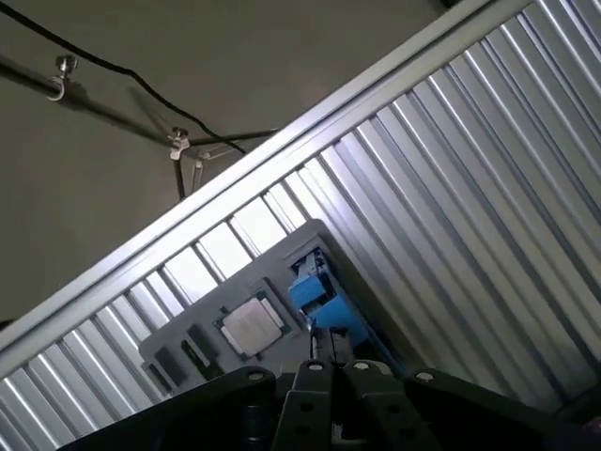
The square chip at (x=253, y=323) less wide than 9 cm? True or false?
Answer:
True.
